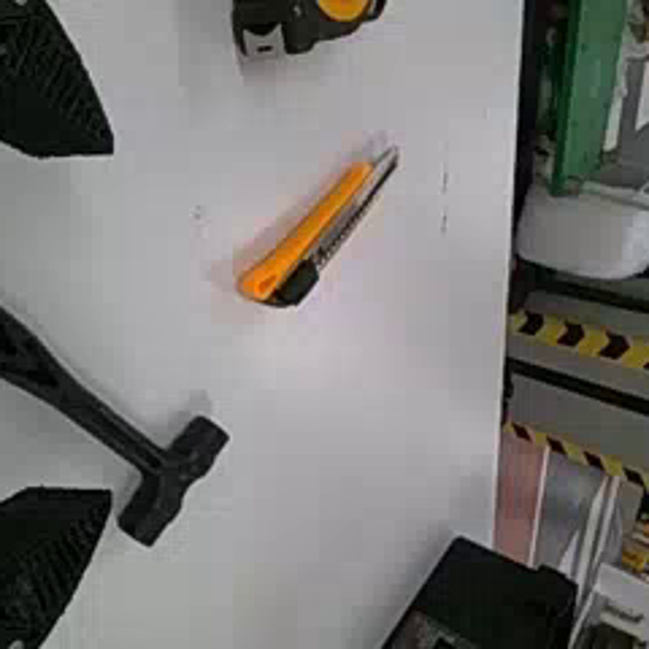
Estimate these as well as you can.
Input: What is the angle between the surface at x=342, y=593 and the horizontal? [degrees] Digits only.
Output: 0
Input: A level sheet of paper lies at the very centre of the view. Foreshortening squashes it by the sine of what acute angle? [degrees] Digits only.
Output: 37
